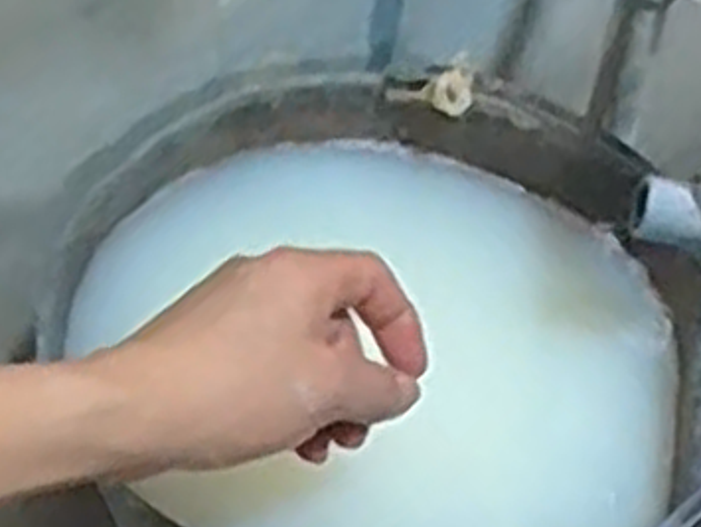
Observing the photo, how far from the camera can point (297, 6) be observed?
0.793 metres

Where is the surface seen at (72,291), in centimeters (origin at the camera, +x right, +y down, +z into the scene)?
(-13.7, 1.3, 66.6)

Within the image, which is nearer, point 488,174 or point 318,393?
point 318,393

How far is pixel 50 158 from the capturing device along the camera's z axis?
0.748 m

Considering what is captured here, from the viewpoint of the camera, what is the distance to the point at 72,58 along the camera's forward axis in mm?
708

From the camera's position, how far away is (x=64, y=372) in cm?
42.2

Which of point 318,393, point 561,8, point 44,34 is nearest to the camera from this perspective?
point 318,393

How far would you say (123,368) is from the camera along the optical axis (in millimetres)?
436

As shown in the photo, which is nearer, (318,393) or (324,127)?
(318,393)

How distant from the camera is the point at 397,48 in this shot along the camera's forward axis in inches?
34.37

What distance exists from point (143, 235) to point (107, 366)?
25.4 cm

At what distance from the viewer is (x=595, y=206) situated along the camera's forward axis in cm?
71.6

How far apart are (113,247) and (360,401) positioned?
0.231m

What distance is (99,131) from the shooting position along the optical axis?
0.756 metres

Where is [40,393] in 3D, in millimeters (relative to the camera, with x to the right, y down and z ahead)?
(-94, 39, 409)

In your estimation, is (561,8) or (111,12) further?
(561,8)

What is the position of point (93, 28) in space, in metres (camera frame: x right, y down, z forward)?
(-0.132, -0.120, 0.704)

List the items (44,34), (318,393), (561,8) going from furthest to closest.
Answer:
1. (561,8)
2. (44,34)
3. (318,393)

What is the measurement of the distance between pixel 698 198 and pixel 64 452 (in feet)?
0.979

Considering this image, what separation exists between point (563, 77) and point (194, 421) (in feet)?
2.104

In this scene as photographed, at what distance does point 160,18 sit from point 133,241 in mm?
129

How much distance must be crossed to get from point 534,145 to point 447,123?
0.150 ft

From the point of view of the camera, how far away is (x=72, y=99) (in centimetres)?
72.9
